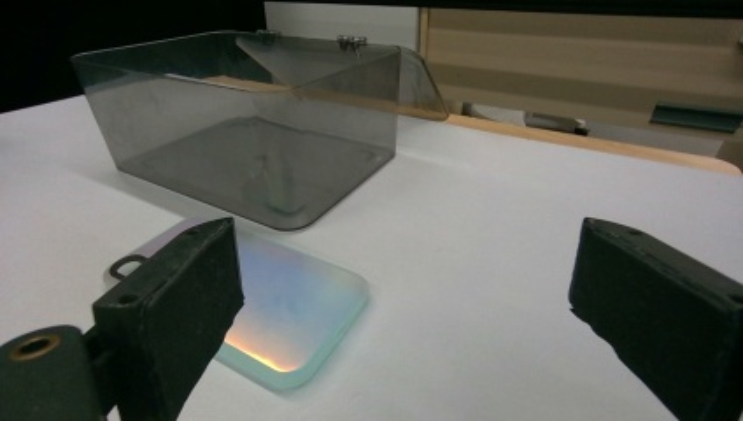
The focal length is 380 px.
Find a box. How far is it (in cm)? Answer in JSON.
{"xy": [244, 123], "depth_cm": 23.0}
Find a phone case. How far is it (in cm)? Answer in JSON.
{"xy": [293, 304], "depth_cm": 20.9}
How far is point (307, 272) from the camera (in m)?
0.23
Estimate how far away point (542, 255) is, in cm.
24.4
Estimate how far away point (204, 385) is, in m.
0.17
